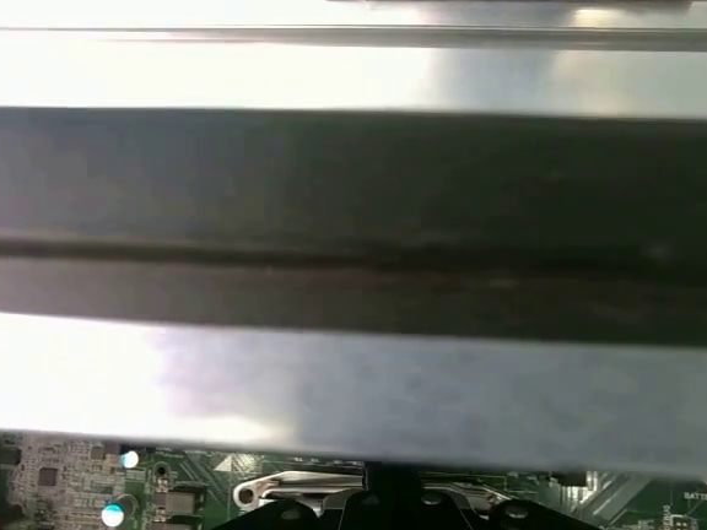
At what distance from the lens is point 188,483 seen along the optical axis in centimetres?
17.1

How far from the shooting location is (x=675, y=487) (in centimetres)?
15.9

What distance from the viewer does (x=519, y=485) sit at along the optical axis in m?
0.163

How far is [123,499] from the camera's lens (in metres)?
0.169

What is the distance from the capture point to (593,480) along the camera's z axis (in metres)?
0.161

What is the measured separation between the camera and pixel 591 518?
0.527 ft

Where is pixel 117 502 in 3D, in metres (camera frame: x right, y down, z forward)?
(-0.082, 0.083, 0.167)

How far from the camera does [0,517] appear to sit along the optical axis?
6.66 inches

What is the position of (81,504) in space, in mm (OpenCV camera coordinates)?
(-99, 87, 174)

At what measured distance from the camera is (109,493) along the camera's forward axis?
17.3cm

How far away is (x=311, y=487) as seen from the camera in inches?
6.58

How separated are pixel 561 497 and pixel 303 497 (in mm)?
89

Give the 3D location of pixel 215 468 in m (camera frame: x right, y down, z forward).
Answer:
(-0.049, 0.073, 0.172)
